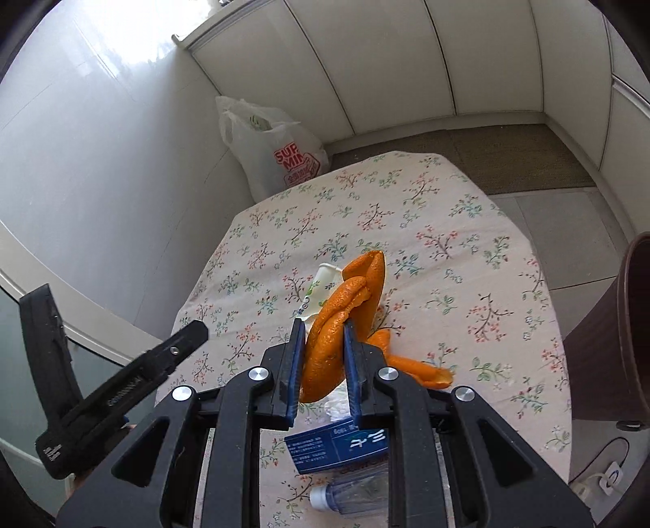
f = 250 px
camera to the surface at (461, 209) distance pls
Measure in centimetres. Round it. Somewhere near 31 cm.
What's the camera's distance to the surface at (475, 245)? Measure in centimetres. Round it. About 27 cm from the camera.
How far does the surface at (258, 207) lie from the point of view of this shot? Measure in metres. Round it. About 0.53 m from the camera.
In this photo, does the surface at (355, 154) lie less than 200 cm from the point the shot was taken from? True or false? true
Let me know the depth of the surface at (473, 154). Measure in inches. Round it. 27 in.
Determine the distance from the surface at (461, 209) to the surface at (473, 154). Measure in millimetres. ~578 mm
